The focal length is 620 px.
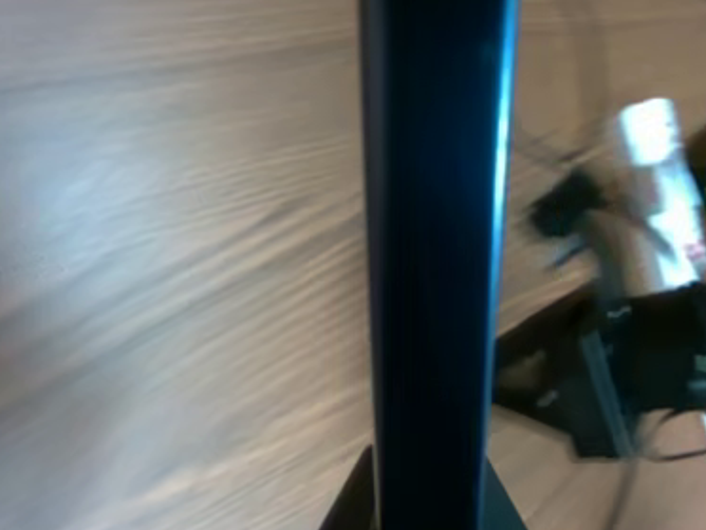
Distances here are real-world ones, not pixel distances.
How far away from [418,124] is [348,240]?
0.354 metres

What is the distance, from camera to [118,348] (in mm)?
328

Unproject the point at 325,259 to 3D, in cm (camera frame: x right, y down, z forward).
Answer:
(-1.6, -0.4, 39.3)

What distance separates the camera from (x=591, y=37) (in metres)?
0.551

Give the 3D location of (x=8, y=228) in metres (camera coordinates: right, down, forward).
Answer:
(-0.158, -0.017, 0.307)

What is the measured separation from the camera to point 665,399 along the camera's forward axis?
0.265 m

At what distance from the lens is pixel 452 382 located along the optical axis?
5.6 cm

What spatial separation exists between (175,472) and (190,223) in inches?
5.20

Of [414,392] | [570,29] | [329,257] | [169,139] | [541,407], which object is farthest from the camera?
[570,29]

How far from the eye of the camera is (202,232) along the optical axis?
0.353m

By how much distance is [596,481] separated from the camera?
519 mm

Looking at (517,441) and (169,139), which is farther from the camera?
(517,441)

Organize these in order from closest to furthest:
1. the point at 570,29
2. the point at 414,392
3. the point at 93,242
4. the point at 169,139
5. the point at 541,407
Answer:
the point at 414,392, the point at 541,407, the point at 93,242, the point at 169,139, the point at 570,29

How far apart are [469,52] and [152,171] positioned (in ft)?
1.049

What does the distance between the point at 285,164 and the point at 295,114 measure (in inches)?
1.27

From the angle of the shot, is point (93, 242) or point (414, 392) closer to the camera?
point (414, 392)

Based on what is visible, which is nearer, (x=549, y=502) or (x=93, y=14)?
(x=93, y=14)

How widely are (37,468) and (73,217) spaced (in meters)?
0.119

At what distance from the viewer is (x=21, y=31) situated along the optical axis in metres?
0.314

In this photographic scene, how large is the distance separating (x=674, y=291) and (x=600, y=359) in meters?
0.048

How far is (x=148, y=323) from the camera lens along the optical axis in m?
0.337

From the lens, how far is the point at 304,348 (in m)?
0.381

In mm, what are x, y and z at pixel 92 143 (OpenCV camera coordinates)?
(-130, -61, 328)
